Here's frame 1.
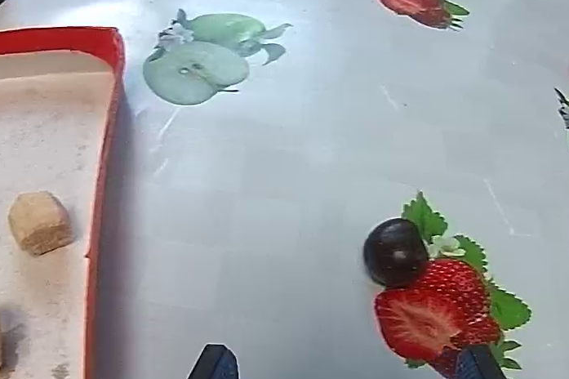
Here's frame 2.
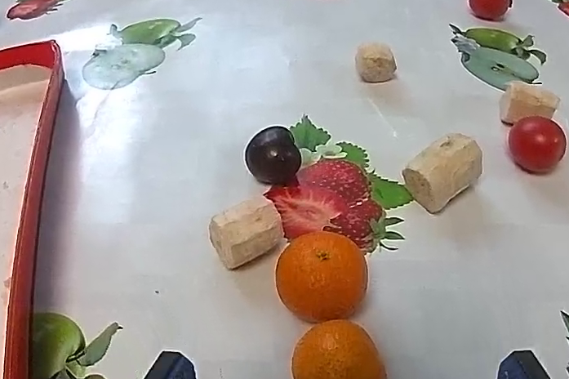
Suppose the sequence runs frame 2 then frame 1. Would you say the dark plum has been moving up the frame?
no

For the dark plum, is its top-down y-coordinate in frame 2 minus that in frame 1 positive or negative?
negative

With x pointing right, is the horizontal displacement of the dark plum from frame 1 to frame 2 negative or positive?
negative

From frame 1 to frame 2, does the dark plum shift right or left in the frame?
left

